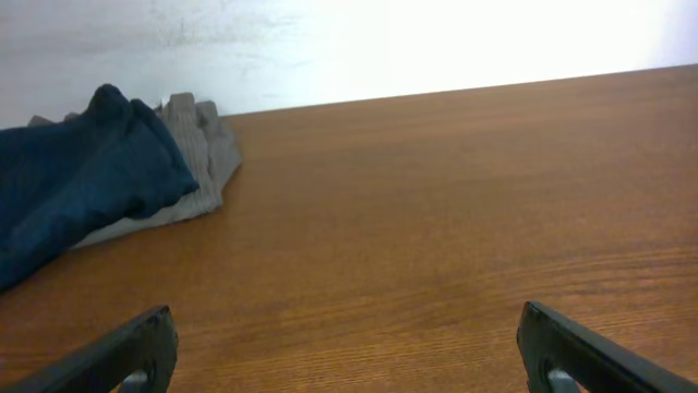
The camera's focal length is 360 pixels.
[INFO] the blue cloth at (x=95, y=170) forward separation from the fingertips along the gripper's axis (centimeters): 24.1
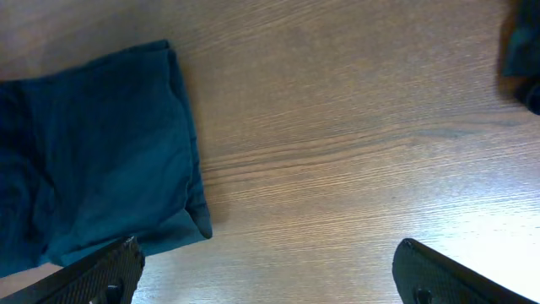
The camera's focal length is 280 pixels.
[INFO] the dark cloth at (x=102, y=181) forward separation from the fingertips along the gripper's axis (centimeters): 26.4
